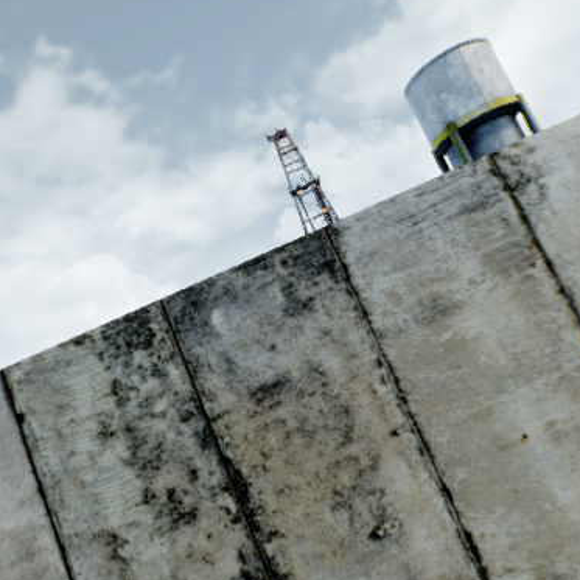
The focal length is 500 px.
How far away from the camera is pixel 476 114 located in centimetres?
2137

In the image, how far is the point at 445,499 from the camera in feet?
10.3

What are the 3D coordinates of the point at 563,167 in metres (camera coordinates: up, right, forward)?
(0.81, 1.79, 3.35)

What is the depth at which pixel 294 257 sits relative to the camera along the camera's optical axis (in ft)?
11.1

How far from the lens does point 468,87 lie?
2149cm

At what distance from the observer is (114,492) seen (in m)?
3.27

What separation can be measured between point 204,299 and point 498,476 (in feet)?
7.18

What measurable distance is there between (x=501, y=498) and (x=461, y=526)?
0.30 metres

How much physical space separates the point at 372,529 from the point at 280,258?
1.83 meters

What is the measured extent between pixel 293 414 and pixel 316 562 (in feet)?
3.01

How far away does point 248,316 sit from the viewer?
3355mm

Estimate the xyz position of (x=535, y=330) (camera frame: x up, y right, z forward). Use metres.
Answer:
(-0.26, 1.56, 3.23)

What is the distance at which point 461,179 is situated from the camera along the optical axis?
3.38 metres

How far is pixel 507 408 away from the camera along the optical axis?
319 centimetres

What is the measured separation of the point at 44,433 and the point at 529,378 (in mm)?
3222

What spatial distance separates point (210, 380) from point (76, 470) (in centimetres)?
109

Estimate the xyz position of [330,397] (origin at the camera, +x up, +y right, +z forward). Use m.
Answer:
(-0.70, 0.26, 3.26)

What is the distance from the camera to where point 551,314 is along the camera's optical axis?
324 centimetres
